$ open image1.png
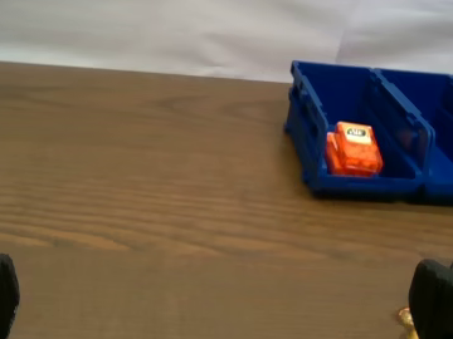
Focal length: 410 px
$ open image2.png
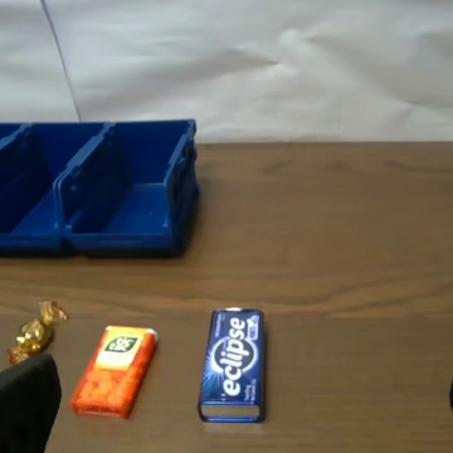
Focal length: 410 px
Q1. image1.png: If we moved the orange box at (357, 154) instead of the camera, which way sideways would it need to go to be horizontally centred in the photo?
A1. Left

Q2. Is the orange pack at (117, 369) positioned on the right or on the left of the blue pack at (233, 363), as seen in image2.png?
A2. Left

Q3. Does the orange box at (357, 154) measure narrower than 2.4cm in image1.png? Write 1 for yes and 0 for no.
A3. 0

